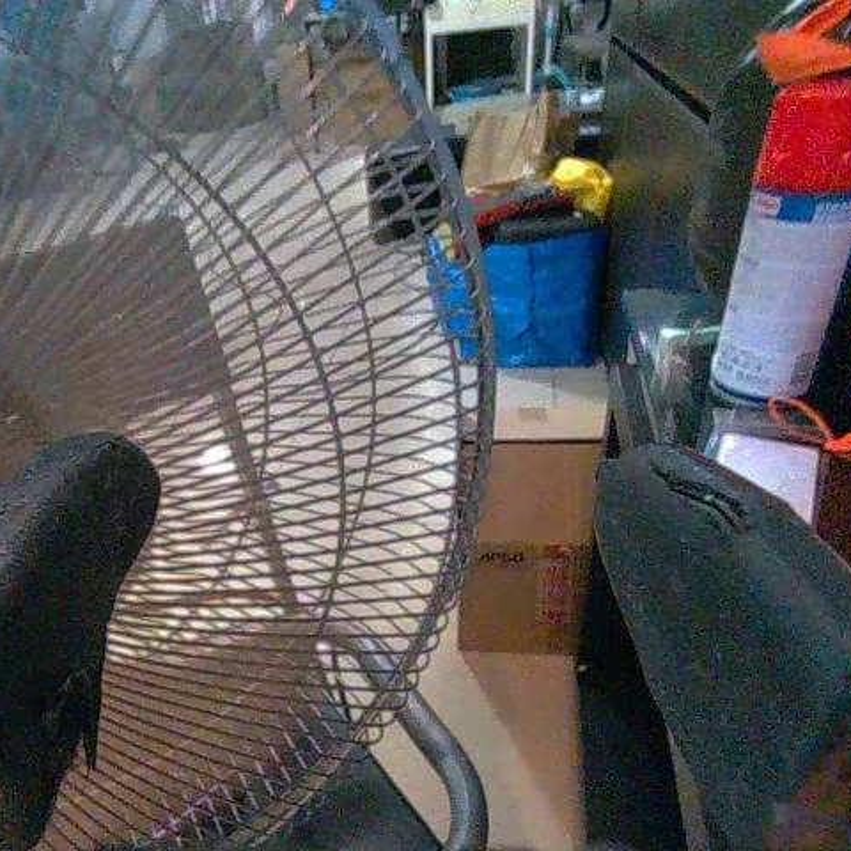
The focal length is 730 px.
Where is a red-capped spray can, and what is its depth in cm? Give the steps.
Pixel: (814, 178)
Endpoints: (766, 398), (838, 78)
Span in pixels = √((838 - 766)² + (398 - 78)²) = 328 px
Real span ≈ 19.9 cm
Depth = focal length · real span / span in pixels = 730 · 19.9 / 328 = 44.3 cm
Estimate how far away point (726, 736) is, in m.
0.072
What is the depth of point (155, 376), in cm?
21.4
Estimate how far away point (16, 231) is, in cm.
17.6
